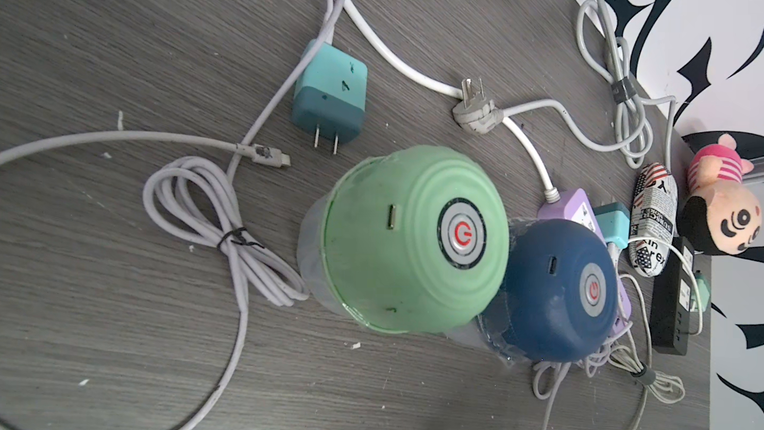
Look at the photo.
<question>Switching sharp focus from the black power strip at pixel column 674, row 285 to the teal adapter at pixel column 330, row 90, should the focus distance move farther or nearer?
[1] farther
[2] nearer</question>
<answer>[2]</answer>
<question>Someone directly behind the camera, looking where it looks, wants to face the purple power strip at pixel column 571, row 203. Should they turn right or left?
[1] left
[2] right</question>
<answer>[2]</answer>
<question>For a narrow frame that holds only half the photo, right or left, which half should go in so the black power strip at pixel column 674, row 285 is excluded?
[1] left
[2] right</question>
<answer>[1]</answer>
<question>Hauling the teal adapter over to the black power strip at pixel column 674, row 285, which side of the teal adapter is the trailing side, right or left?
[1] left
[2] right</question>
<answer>[1]</answer>
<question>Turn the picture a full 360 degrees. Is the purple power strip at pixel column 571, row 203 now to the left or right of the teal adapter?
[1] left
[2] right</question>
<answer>[2]</answer>
